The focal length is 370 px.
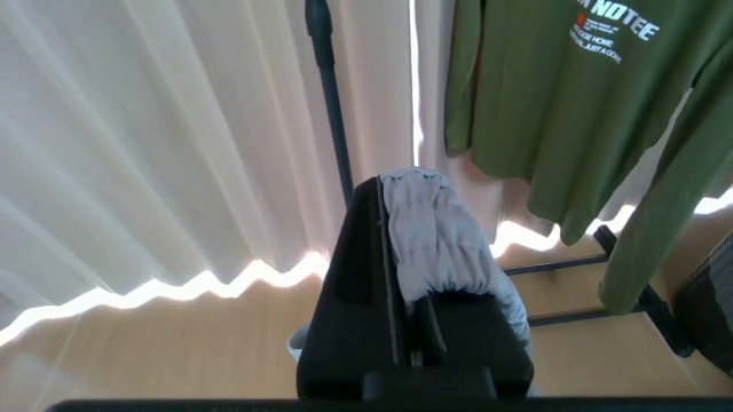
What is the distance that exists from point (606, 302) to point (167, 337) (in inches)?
45.03

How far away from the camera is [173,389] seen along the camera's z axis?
3.306 feet

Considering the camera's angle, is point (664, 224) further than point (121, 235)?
No

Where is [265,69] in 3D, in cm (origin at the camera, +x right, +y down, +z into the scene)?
(-19.0, -26.1, 73.0)

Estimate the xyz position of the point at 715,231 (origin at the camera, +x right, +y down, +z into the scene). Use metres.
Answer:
(1.047, 0.087, 1.107)

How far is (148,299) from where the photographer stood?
1.214 meters

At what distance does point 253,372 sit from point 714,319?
1.107 metres

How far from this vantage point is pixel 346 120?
2.770 feet

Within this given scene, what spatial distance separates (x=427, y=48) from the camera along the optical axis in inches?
27.35

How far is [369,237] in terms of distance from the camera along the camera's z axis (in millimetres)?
94

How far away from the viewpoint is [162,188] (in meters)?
0.885

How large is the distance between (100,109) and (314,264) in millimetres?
705

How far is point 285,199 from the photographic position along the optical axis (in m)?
0.987

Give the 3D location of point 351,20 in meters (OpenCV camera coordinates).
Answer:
(-0.022, -0.340, 0.696)

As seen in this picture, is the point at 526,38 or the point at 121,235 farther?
the point at 121,235

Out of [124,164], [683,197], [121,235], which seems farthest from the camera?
[121,235]

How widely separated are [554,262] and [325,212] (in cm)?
69.6

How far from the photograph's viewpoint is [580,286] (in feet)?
3.456

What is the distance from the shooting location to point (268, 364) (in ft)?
3.357

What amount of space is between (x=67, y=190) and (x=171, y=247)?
28.3cm

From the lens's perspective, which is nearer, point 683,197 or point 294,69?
point 683,197

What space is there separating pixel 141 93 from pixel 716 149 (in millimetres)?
918

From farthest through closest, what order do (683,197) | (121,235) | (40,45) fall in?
1. (121,235)
2. (40,45)
3. (683,197)
